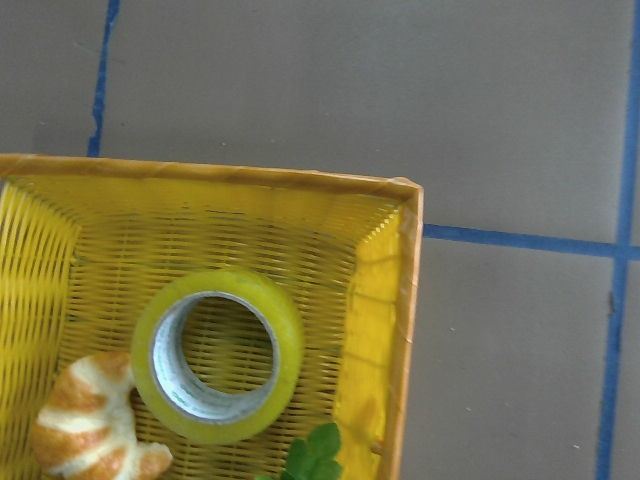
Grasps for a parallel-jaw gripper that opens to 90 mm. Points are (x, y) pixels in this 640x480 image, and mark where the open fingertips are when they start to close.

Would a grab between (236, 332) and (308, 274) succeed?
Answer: Yes

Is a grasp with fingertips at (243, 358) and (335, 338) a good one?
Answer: Yes

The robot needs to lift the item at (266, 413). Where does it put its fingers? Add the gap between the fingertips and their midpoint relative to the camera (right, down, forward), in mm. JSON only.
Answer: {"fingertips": [[172, 270], [207, 320]], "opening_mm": 43, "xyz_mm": [-91, 40, 321]}

